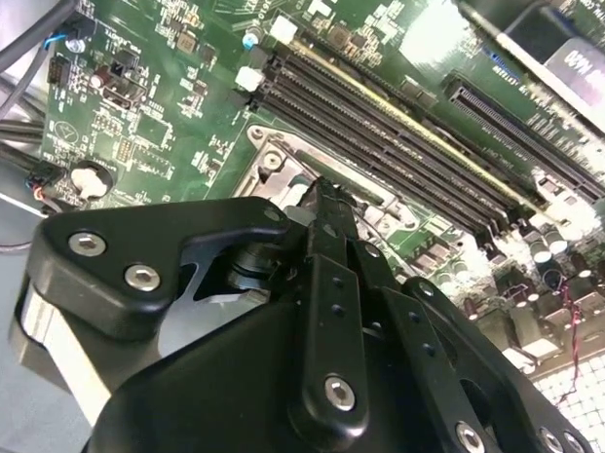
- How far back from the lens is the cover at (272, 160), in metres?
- around 0.187 m
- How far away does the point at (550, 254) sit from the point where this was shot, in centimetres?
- around 20.0 cm
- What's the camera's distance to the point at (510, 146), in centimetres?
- around 16.7 cm
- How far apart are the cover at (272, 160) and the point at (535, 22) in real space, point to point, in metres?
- around 0.122 m
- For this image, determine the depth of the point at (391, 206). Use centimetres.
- around 20.0 cm
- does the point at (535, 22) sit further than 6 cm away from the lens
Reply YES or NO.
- YES
